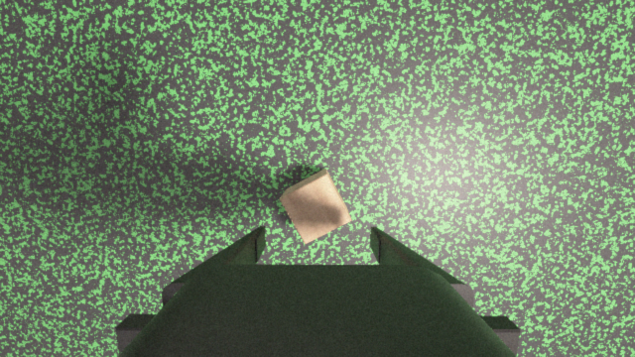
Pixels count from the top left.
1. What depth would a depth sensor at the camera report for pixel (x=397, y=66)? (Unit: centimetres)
19.3 centimeters, roughly.
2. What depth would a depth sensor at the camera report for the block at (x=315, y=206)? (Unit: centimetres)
17.2 centimeters, roughly.
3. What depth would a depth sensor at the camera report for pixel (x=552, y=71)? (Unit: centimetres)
19.2 centimeters, roughly.
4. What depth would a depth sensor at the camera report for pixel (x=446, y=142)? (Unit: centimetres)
20.1 centimeters, roughly.
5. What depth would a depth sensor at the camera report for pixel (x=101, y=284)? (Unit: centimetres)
22.5 centimeters, roughly.
